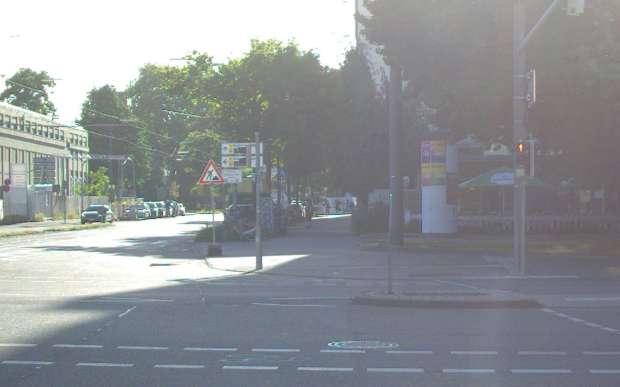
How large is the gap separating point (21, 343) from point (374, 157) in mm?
53923

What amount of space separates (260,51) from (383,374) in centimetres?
6059

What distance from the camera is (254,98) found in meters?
76.9

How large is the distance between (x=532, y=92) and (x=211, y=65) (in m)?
38.8

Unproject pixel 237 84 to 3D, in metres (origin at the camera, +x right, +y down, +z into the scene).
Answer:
(-3.17, -4.76, 76.58)

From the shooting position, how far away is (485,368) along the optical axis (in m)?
16.7

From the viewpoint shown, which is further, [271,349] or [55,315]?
[55,315]

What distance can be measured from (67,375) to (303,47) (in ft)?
203

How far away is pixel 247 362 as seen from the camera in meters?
16.9

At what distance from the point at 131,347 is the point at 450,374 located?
148 inches

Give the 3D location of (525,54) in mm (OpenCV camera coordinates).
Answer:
(5643, -3603, 45324)

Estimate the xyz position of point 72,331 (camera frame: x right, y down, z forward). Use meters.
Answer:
(-2.73, 1.58, 20.07)

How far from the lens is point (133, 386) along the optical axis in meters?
14.7

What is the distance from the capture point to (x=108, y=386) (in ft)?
48.9

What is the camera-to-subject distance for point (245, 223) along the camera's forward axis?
67305 millimetres

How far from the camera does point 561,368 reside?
1673 cm

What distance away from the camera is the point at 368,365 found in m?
16.9

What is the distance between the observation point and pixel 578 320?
22.1 meters

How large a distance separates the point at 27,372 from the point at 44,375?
10.8 inches
